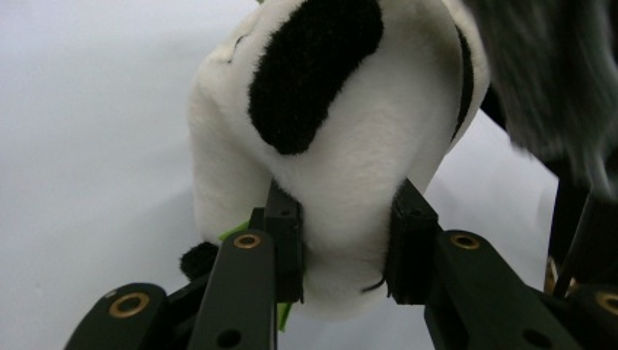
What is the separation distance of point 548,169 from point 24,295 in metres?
0.600

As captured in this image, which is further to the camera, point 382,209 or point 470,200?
point 470,200

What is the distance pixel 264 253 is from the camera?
0.068 m

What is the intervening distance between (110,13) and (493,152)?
45.0cm

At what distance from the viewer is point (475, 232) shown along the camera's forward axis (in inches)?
12.00

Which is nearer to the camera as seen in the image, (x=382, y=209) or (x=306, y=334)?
(x=382, y=209)

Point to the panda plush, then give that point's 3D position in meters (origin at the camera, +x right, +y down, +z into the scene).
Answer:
(343,146), at (0.011, -0.009, 0.102)

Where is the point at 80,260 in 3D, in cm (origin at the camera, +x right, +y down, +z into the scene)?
(-10.8, 4.0, 14.8)

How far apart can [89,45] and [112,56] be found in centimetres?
1.5

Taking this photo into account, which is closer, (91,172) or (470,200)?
(91,172)

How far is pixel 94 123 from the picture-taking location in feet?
0.620

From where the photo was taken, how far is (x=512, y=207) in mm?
364

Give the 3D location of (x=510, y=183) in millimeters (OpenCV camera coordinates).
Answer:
(255, 10, 397)

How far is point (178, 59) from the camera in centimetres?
25.2

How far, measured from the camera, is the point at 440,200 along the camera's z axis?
0.307m

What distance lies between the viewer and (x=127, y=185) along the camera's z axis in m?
0.178

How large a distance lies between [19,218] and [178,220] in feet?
0.228

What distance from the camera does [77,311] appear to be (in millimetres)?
137
